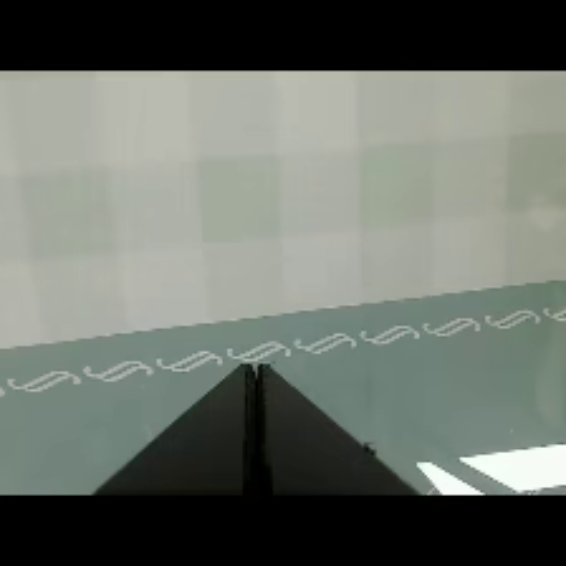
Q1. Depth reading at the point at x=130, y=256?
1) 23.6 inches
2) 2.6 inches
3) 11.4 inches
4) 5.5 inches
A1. 3)

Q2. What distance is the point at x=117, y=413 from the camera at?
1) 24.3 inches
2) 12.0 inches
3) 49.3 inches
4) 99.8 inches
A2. 2)

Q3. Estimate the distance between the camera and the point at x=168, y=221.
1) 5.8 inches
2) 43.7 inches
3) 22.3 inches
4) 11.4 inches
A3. 4)

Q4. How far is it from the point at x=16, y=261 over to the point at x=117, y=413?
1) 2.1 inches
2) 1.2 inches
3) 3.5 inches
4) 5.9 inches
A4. 3)

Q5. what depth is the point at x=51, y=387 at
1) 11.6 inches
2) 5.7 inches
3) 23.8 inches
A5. 1)

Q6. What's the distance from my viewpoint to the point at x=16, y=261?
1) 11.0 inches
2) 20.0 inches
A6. 1)

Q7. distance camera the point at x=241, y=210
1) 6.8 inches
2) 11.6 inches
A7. 2)

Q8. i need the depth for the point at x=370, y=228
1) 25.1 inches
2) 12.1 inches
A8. 2)

